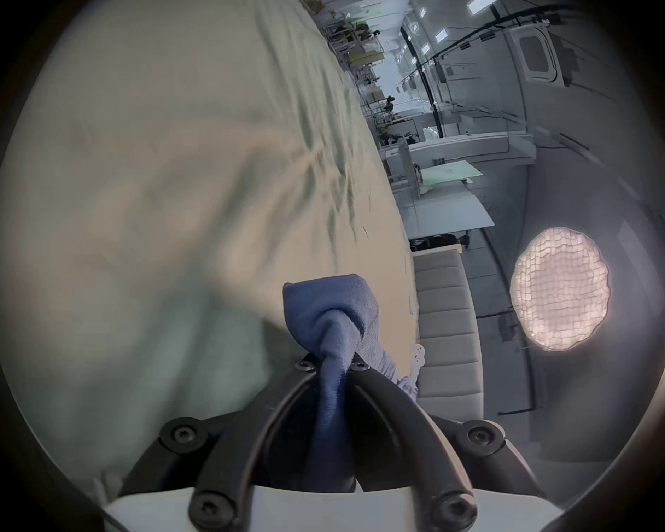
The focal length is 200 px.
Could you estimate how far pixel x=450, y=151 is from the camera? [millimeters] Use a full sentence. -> Pixel x=450, y=151 has a depth from the camera of 4601 mm.
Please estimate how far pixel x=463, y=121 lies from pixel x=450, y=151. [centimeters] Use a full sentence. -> The estimated distance from pixel x=450, y=151 to pixel x=463, y=121 is 202.2 cm.
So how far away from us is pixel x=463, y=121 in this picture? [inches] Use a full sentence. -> Measured from the camera, pixel x=463, y=121 is 189.5 in away.
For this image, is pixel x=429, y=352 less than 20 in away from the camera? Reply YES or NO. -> NO
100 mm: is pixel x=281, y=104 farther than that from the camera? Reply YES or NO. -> YES
